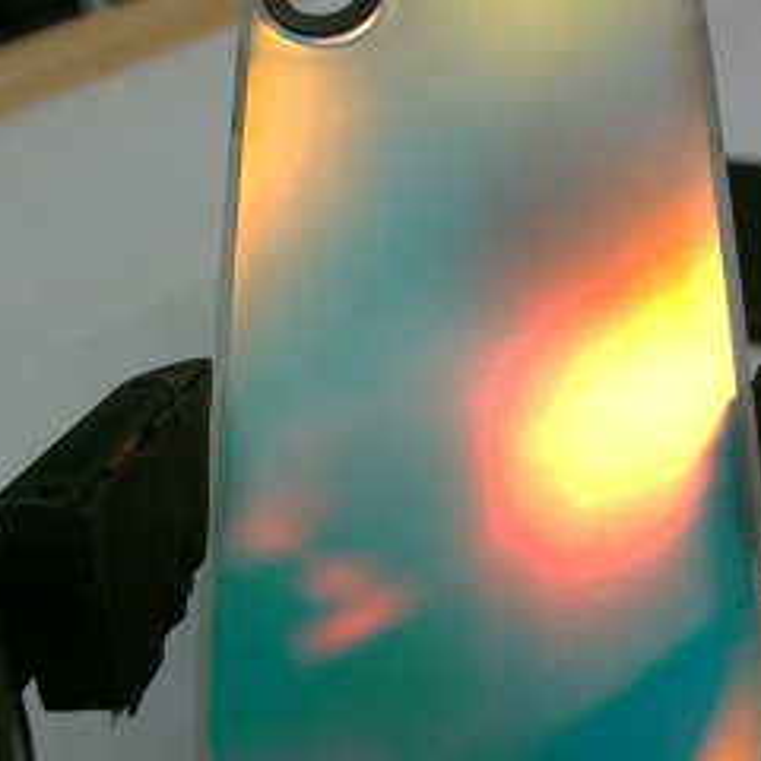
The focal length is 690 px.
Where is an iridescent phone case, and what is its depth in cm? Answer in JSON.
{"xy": [486, 594], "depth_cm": 8.0}
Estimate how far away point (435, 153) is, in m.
0.09
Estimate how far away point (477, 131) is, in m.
0.09
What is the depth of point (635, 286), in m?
0.09
